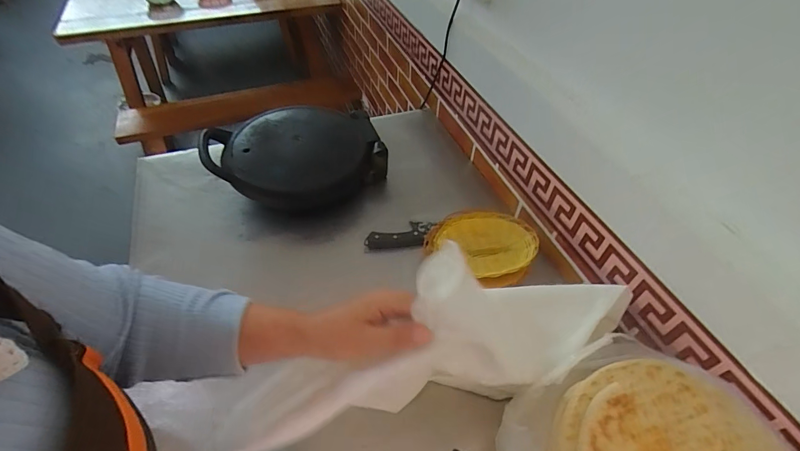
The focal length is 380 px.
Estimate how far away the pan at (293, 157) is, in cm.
90.7
